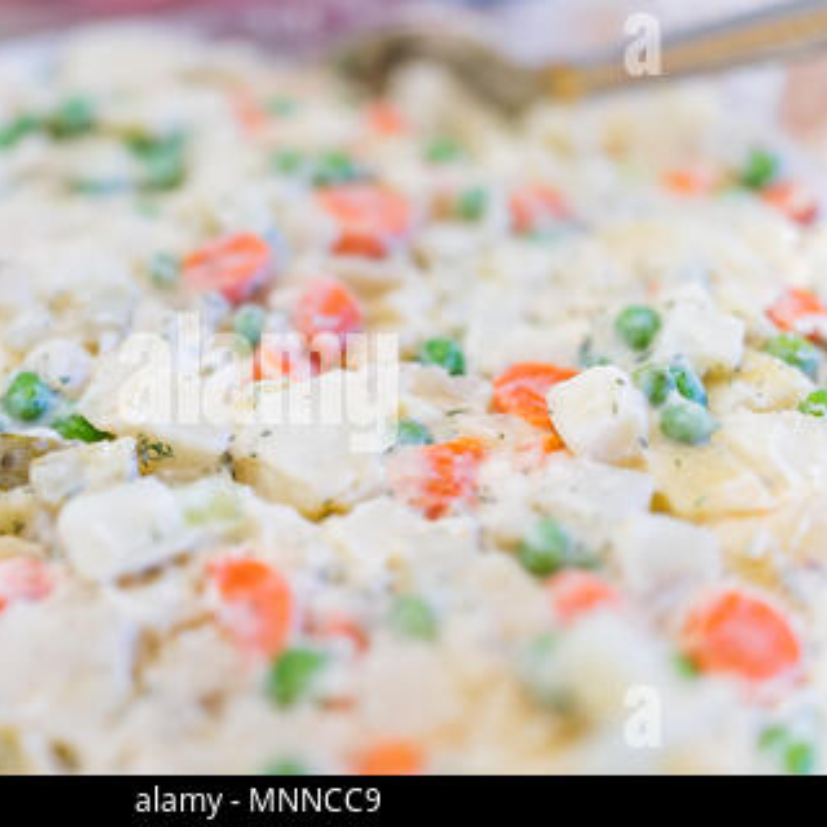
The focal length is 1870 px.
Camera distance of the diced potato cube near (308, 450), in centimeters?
20.9
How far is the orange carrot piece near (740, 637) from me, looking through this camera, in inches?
7.3
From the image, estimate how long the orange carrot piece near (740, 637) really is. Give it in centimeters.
1.2
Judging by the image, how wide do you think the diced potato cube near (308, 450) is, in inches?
0.6
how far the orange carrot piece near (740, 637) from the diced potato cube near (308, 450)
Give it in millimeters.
52
